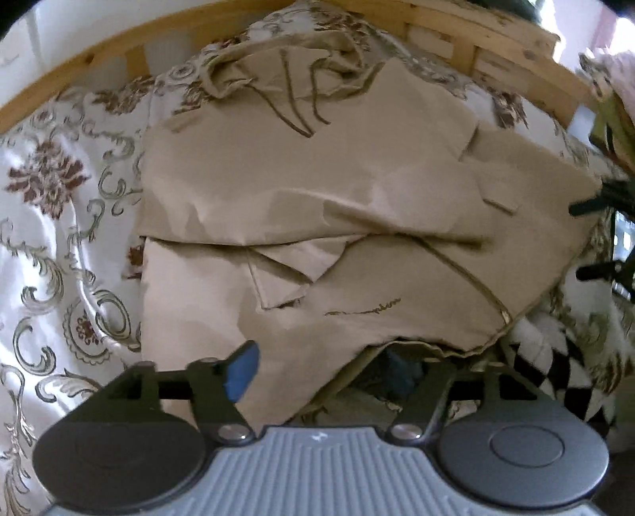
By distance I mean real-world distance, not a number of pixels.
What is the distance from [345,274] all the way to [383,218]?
68 mm

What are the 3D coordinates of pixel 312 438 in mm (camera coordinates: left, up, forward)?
(1, -36, 58)

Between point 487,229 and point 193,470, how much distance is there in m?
0.349

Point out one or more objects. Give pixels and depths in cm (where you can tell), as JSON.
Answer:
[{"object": "beige hooded jacket", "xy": [317, 178], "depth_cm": 35.8}, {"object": "wooden bed rail", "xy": [99, 59]}, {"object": "floral bedspread", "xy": [51, 222]}, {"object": "black-and-white checked cloth", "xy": [563, 357]}]

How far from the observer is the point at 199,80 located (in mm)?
466

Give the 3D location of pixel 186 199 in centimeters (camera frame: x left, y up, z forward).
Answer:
(16.0, 9.2, 32.0)

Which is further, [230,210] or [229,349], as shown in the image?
[230,210]

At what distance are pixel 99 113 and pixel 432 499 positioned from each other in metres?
0.688

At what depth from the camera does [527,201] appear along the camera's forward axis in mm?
321

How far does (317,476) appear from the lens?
0.048 metres

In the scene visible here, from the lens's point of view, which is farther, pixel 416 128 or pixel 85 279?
pixel 416 128

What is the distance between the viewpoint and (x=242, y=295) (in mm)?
265

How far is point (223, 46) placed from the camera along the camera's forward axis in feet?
1.699

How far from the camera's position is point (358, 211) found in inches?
11.13

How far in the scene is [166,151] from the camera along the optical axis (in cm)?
35.9

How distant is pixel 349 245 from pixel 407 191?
10.6 cm

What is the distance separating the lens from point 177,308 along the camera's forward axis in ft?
0.802

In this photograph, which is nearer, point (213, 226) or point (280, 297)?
point (280, 297)
